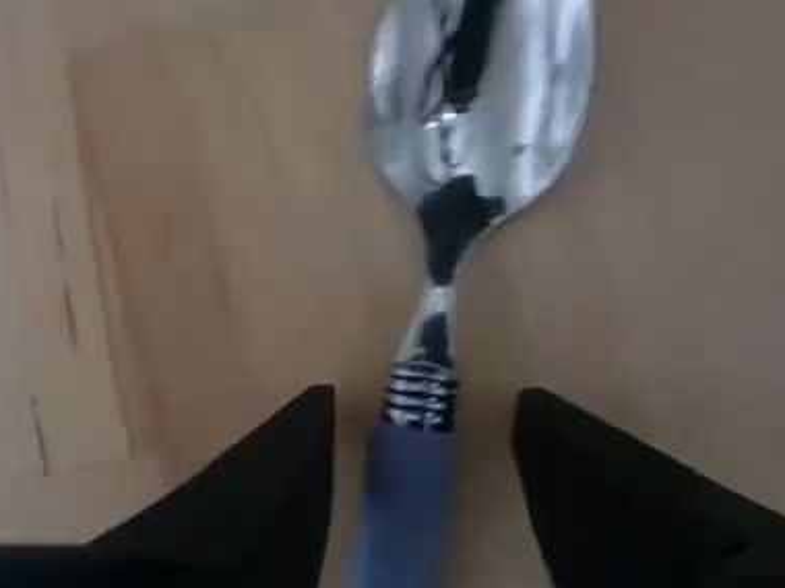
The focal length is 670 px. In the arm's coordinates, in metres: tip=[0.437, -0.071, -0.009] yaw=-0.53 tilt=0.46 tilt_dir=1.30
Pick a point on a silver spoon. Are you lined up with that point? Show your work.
Silver spoon: pixel (482, 58)
Where the gripper would land: (440, 426)
Error right in the picture ≈ 0.008 m
Error up in the picture ≈ 0.054 m
Picture right, in the arm's axes = (cos(yaw), sin(yaw)) = (cos(-0.53), sin(-0.53)) = (0.863, -0.506)
Picture up, in the arm's axes = (-sin(yaw), cos(yaw)) = (0.506, 0.863)
Move = error right × picture right + error up × picture up = 0.008 × (0.863, -0.506) + 0.054 × (0.506, 0.863) = (0.034, 0.043) m
Goal = tip + move = (0.437, -0.071) + (0.034, 0.043) = (0.471, -0.028) m
Length of the move = √(0.034² + 0.043²) = 0.055 m
Lined up (within 0.02 m)? 0.055 ≥ 0.02, so no
